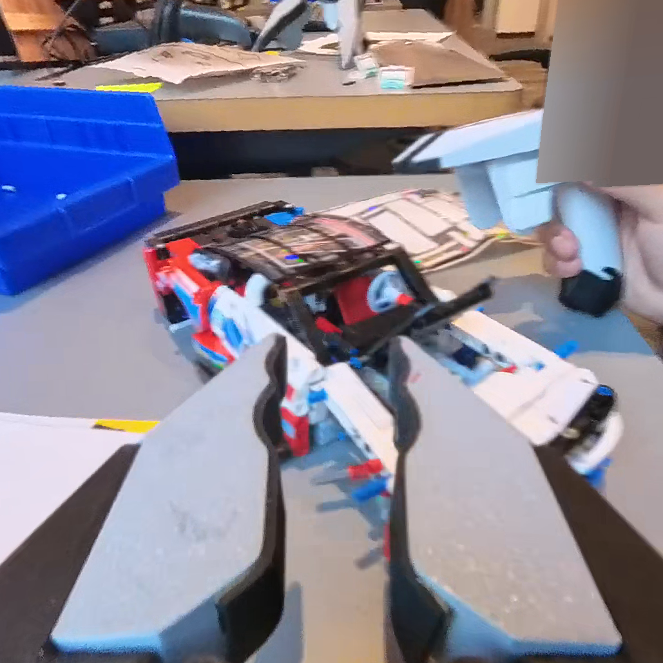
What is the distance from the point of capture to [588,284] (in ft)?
1.06

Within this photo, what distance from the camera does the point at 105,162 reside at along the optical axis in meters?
0.54

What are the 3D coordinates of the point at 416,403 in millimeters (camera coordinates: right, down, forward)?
(17, 15, 104)

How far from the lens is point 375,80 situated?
0.63 m

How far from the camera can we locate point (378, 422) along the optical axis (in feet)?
0.67

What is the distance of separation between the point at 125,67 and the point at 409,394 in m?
0.66

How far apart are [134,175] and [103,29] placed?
65.5 centimetres

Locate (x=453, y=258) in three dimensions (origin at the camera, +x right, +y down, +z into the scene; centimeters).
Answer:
(9.5, -5.3, 40.9)

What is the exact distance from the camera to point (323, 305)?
0.30 meters

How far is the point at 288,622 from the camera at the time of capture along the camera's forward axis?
174 mm

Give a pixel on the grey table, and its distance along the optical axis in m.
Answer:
[24, 340], 0.344 m

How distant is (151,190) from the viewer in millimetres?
488

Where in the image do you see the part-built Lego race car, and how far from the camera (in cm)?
[325, 293], 27.0 cm

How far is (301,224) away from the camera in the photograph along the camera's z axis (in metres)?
0.31
